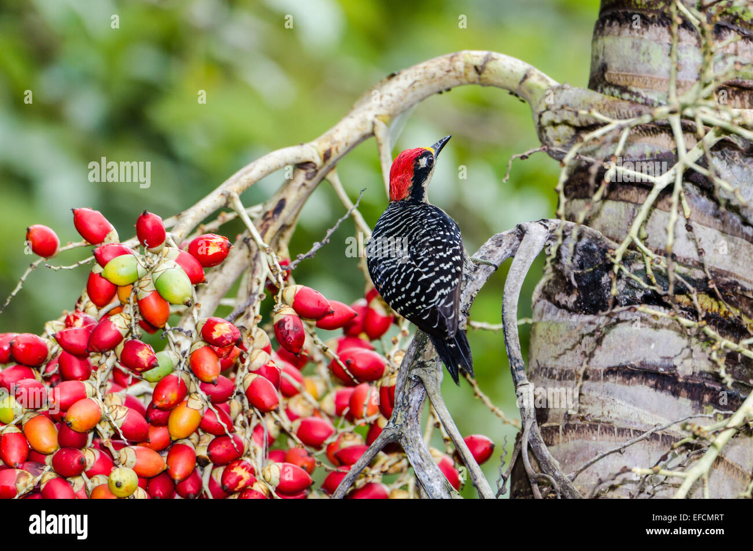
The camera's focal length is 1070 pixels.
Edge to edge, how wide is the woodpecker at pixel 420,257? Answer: ~6.9 cm
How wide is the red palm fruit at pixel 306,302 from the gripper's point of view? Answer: ~1.9 cm
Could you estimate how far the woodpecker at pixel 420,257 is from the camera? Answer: ~76.8 cm
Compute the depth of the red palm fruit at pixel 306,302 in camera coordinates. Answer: ~69.0 cm
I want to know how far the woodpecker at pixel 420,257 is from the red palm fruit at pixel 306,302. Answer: ~11.3 cm
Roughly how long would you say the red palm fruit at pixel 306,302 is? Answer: ~3.4 cm
